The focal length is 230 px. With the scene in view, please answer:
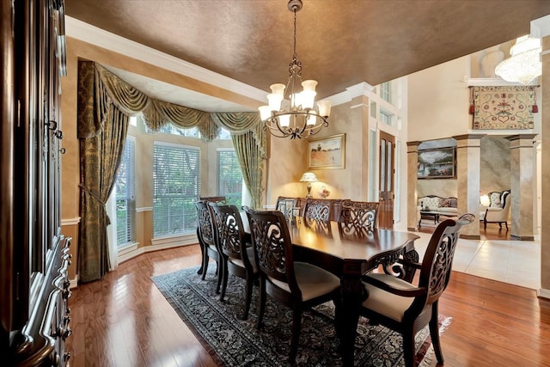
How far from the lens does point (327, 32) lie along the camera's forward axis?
2746 mm

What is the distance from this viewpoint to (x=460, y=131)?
5.66 meters

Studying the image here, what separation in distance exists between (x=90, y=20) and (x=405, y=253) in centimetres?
388

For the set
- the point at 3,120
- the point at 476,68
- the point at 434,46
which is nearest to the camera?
the point at 3,120

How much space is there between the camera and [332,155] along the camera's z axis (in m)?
4.66

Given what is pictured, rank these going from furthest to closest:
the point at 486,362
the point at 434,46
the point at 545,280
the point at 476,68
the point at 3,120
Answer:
the point at 476,68
the point at 434,46
the point at 545,280
the point at 486,362
the point at 3,120

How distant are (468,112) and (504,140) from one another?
11.8ft

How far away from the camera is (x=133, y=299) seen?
2.36 meters

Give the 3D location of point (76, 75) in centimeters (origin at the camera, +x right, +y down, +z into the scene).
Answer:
(-219, -119, 257)

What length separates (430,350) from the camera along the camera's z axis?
1.67 metres

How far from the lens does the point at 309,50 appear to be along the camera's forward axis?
10.2ft

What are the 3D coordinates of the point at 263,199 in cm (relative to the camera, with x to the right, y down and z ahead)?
(-23, 32, 461)

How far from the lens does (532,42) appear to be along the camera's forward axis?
3.09 metres

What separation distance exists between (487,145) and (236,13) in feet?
30.8

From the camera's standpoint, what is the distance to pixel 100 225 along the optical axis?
2.85 meters

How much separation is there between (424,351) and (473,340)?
468 mm

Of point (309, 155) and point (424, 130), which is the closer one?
point (309, 155)

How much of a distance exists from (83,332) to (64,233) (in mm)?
1172

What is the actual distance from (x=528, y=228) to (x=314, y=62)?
20.1 feet

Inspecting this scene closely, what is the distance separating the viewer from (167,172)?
13.6 feet

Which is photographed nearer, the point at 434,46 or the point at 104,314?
the point at 104,314

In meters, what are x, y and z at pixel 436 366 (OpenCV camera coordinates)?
(1.04, 1.18, 1.51)

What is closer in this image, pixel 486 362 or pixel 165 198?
pixel 486 362
